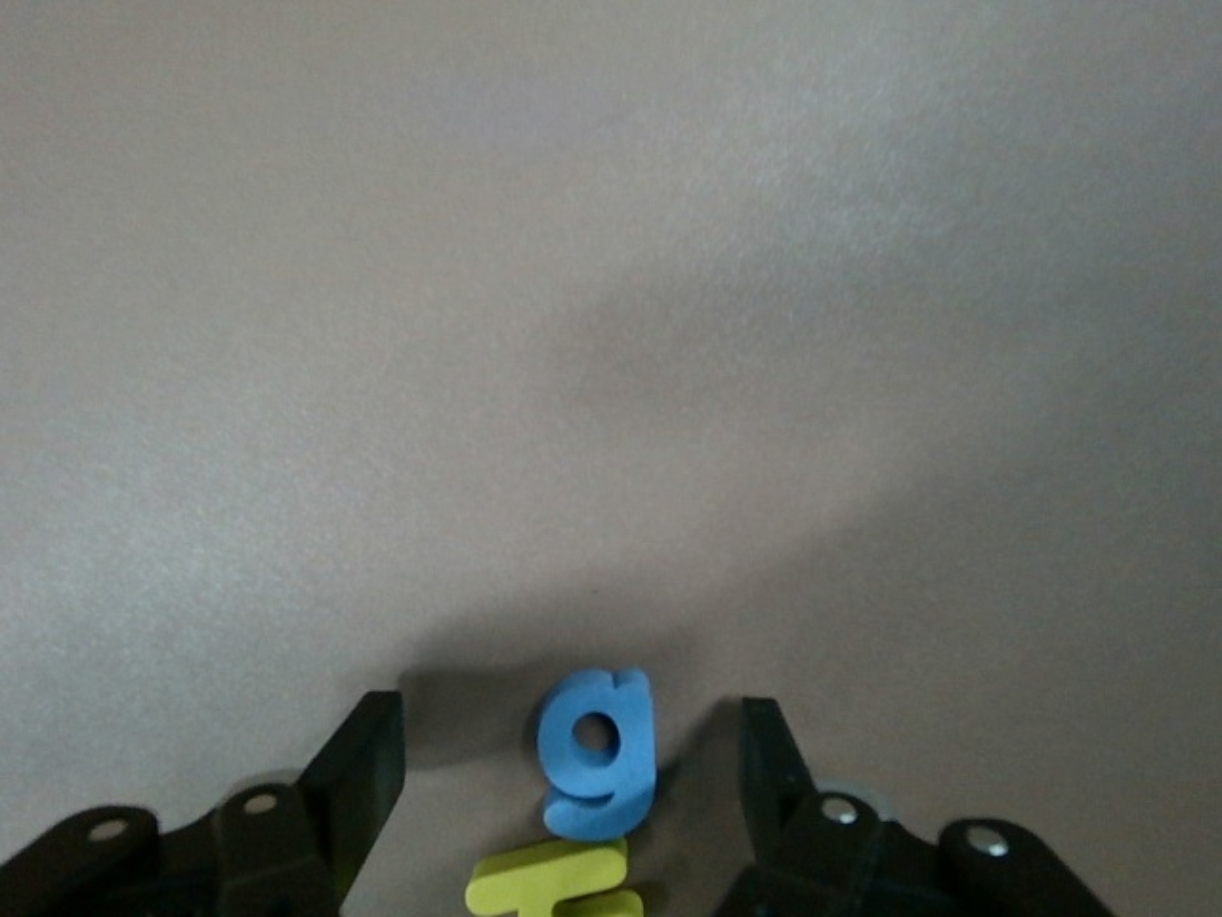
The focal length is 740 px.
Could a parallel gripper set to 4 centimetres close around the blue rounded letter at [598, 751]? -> Yes.
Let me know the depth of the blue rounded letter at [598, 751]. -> Around 15.5 centimetres.
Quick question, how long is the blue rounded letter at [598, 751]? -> Around 3.4 centimetres.
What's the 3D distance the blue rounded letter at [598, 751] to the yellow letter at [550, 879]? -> Around 2.7 centimetres.
